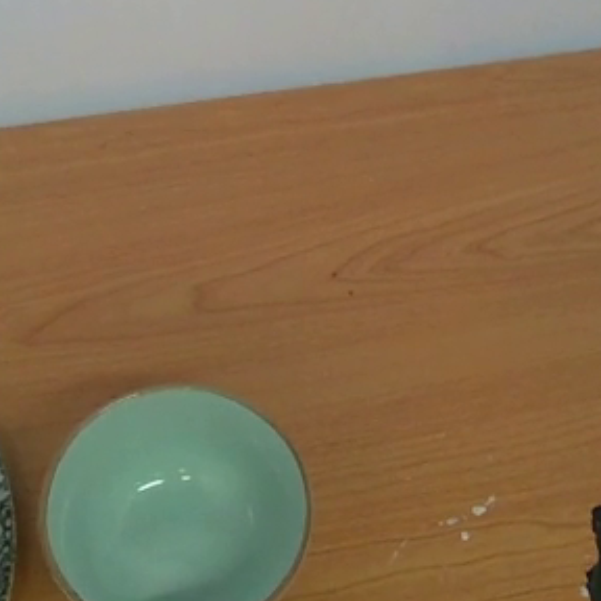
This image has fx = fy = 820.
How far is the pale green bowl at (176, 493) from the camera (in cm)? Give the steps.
Actual span ~ 11.6 cm
Edge pixels: (69, 445), (283, 587)
Apparent span = sqrt((283 - 69)**2 + (587 - 445)**2) = 257 px
Depth = focal length * actual span / apparent span = 820 * 11.6 / 257 = 37.0 cm
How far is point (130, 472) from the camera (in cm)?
40.2
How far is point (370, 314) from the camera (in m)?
0.51
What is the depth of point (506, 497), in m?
0.42
